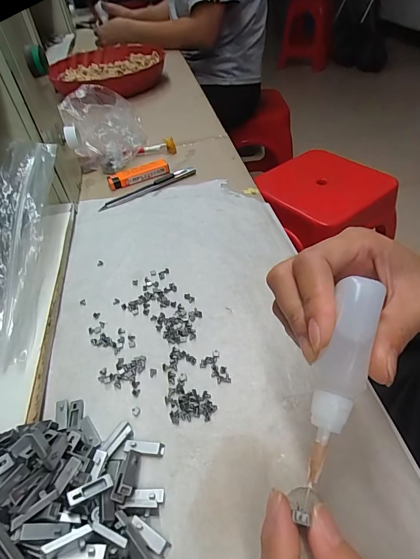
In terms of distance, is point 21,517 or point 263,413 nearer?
point 21,517

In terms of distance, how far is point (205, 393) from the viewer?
24.6cm

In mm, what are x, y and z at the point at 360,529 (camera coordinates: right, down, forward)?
(79, 132, 185)

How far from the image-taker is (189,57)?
100.9cm

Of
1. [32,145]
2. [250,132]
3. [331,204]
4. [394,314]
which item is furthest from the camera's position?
[250,132]

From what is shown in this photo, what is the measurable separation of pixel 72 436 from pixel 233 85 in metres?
1.105

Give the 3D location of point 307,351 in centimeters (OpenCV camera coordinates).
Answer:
(4.6, 3.4, 16.5)

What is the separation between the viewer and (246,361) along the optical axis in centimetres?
26.2

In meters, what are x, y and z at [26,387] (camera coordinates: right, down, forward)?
(-0.127, 0.075, 0.243)

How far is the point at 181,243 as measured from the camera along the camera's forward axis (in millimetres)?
368

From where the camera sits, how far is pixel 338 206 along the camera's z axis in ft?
2.614

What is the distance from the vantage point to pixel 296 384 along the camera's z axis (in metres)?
0.247

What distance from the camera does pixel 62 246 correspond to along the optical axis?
0.348 meters

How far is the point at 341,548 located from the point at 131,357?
181 millimetres

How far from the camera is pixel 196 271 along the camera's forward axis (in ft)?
1.095

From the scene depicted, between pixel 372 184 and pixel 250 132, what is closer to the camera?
pixel 372 184

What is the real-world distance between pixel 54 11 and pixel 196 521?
1643 mm

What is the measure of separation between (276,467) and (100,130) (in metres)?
0.433

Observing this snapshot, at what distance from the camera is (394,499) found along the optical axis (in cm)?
19.3

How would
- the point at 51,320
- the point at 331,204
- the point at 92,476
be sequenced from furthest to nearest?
the point at 331,204
the point at 51,320
the point at 92,476

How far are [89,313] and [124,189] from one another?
206mm

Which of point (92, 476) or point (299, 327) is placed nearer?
point (299, 327)

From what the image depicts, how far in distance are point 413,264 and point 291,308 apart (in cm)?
6.9
